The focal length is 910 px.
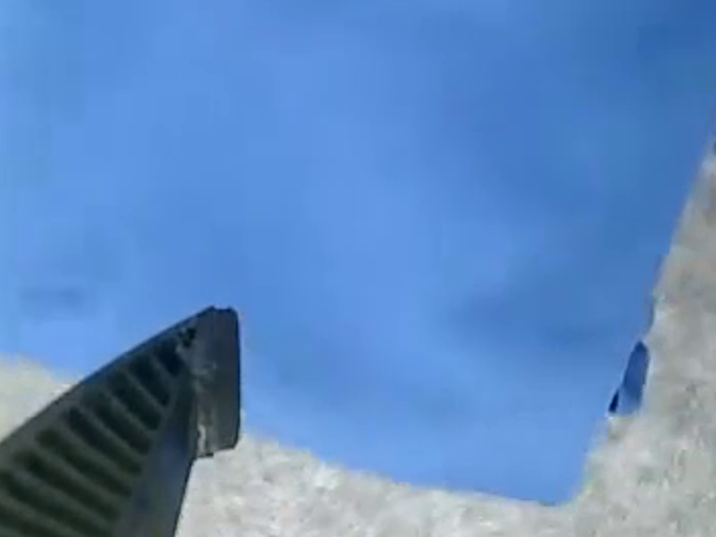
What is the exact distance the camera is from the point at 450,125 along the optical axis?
0.19 meters

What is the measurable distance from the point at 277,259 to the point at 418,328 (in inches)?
1.36

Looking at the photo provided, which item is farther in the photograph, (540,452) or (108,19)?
(540,452)

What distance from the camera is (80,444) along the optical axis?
0.10 meters

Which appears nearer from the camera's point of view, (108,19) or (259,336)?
(108,19)

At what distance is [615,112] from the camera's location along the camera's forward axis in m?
0.18

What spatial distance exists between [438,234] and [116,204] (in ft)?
0.23

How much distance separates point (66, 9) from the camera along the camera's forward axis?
0.19 m

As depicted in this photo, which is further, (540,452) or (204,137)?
(540,452)

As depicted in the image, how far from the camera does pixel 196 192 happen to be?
199 millimetres

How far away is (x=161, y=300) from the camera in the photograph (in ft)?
0.68

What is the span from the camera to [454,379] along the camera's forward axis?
0.21 meters

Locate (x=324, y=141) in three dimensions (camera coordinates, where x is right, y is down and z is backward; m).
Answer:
(-0.007, -0.027, -0.192)

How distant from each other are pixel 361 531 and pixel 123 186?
0.10 m

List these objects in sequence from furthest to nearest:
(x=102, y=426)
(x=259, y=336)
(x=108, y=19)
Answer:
(x=259, y=336) > (x=108, y=19) > (x=102, y=426)

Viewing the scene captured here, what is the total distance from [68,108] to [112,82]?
0.040ft

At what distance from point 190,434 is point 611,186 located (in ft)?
0.36

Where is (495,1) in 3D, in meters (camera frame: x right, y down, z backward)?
(0.027, -0.052, -0.178)

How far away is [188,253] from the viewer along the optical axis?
0.669 feet

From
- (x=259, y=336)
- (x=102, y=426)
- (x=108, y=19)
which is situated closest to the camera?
(x=102, y=426)

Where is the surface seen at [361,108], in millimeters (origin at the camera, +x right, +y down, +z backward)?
(1, -33, -188)

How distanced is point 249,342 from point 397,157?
56 mm

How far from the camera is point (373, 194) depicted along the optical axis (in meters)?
0.19
